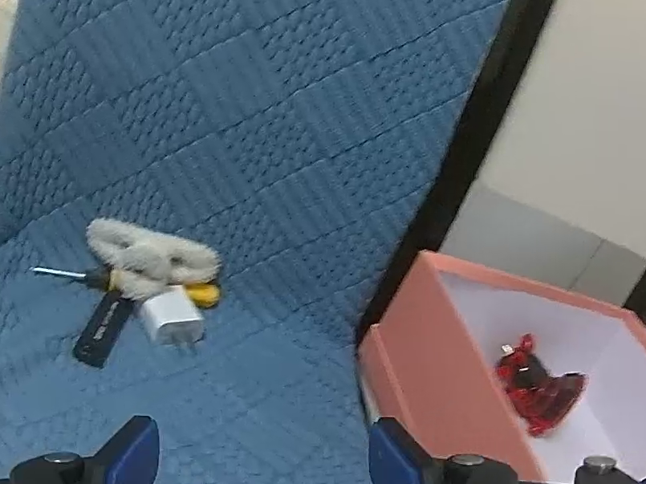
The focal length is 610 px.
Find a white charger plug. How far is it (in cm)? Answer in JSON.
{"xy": [172, 317], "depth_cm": 47.7}
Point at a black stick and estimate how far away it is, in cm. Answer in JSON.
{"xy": [104, 332], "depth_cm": 46.1}
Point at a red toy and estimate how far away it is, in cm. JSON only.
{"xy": [538, 385], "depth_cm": 54.4}
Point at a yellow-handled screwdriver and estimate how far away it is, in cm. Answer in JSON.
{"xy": [104, 277], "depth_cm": 50.2}
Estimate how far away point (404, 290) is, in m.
0.518
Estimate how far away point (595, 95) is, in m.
0.458
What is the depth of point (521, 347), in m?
0.577
